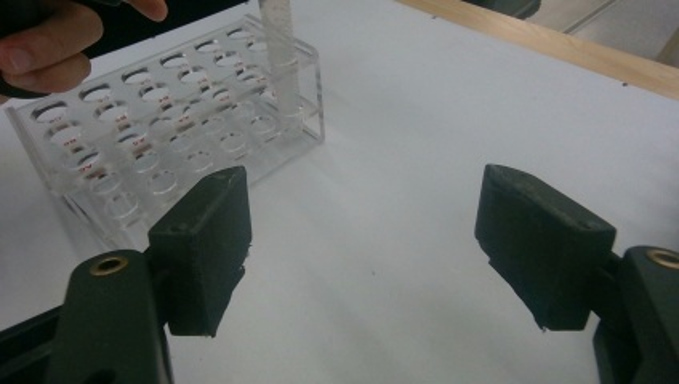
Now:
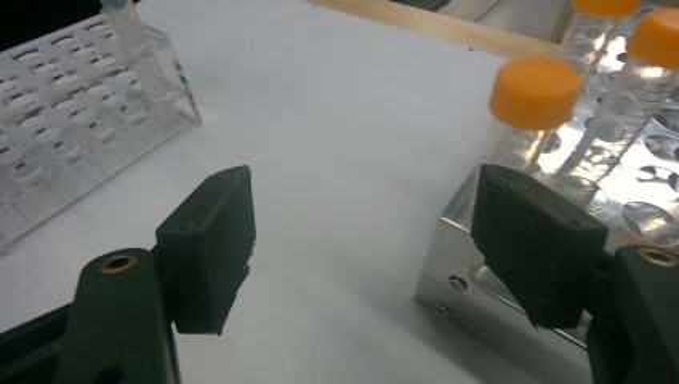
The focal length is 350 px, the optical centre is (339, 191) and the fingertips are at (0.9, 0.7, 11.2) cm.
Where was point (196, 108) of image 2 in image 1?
[323, 126]
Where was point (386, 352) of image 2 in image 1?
out of view
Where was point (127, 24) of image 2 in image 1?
[277, 37]
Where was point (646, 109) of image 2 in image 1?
out of view
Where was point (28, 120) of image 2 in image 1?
[160, 123]
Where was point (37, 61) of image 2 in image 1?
[182, 66]
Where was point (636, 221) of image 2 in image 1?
out of view
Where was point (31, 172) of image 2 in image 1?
[167, 185]
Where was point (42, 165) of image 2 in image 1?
[178, 180]
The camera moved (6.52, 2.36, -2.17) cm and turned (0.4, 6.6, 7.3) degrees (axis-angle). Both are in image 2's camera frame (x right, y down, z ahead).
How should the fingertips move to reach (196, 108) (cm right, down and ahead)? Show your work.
Match in image 1: (323, 126)
Lens distortion: small
With the camera's turn undone = (323, 126) rotated by (-0.4, -6.6, -7.3) degrees = (274, 133)
Disparity in x = 274 - 196 = 78 px
Pixels from centre = 274 - 339 = -65 px
Depth = (focal length * move right - pixels from centre * move ahead) / disparity = (350 * 6.52 - (-65) * (-2.17)) / 78 = (2282 - 141.05) / 78 = 2140.95 / 78 = 27.4 cm
Right of the camera = (x - centre x) * depth / focal length = (196 - 339) * 27.4 / 350 = -11.2 cm
Down from the camera = (y - centre y) * depth / focal length = (108 - 191) * 27.4 / 350 = -6.5 cm
From the fingertips = (right, down, depth) - fingertips = (-11.2, -6.5, 27.4) - (0.9, 0.7, 11.2) = (-12.1, -7.2, 16.2) cm
Between the fingers? no
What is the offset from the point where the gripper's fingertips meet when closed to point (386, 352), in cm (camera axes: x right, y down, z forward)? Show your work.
Match in image 1: out of view, so can't triangulate
Depth ≈ 16.7 cm
Right of the camera = (x - centre x) * depth / focal length = (386 - 339) * 16.7 / 350 = 2.2 cm
Down from the camera = (y - centre y) * depth / focal length = (352 - 191) * 16.7 / 350 = 7.7 cm
From the fingertips = (right, down, depth) - fingertips = (2.2, 7.7, 16.7) - (0.9, 0.7, 11.2) = (1.3, 7.0, 5.5) cm
Between the fingers? no
